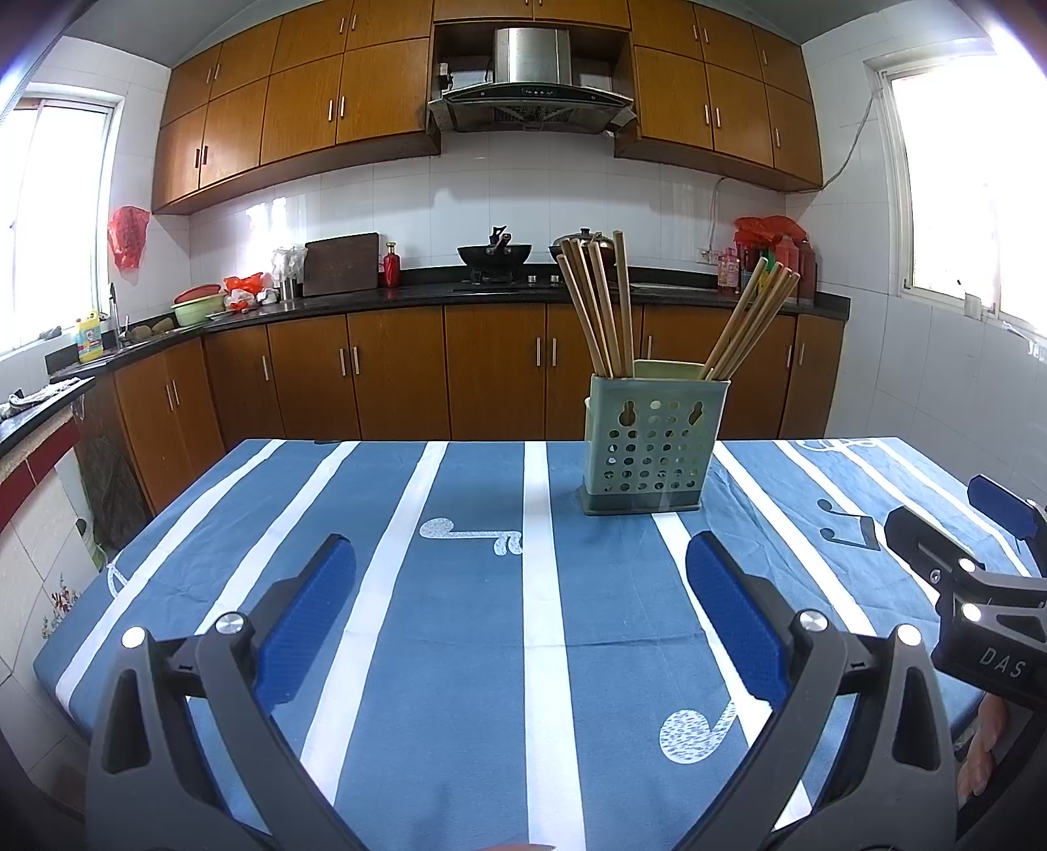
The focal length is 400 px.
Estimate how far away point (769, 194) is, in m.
1.788
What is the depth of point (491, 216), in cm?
182.1
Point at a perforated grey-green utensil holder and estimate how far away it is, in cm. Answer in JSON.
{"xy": [652, 427], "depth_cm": 36.2}
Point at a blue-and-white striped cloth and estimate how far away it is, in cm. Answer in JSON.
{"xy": [521, 669], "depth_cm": 23.3}
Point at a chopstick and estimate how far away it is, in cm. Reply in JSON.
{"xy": [732, 326], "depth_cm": 31.5}
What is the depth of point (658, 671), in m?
0.223
